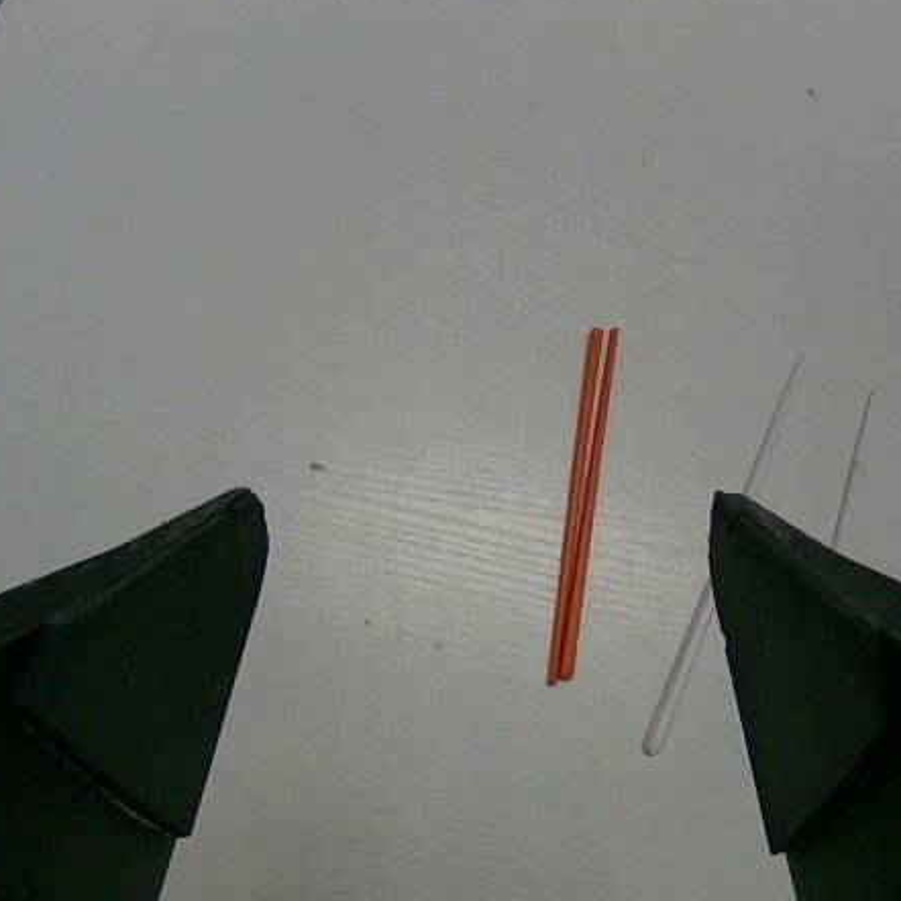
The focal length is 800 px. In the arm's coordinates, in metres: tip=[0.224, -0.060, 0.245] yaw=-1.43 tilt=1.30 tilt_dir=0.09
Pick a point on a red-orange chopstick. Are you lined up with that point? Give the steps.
Red-orange chopstick: pixel (594, 339)
Spot straight below the gripper: (414, 661)
Offset right in the picture ~ 0.089 m
Offset up in the picture ~ 0.170 m
Picture right, in the arm's axes = (cos(yaw), sin(yaw)) = (cos(-1.43), sin(-1.43)) = (0.140, -0.990)
Picture up, in the arm's axes = (-sin(yaw), cos(yaw)) = (0.990, 0.140)
Move = offset right * picture right + offset up * picture up = 0.089 * (0.140, -0.990) + 0.170 * (0.990, 0.140) = (0.181, -0.064) m
Goal = tip + move = (0.224, -0.060) + (0.181, -0.064) = (0.405, -0.124) m
Distance to move = sqrt(0.181**2 + (-0.064)**2) = 0.192 m
Lined up (within 0.02 m)? 0.192 >= 0.02, so no
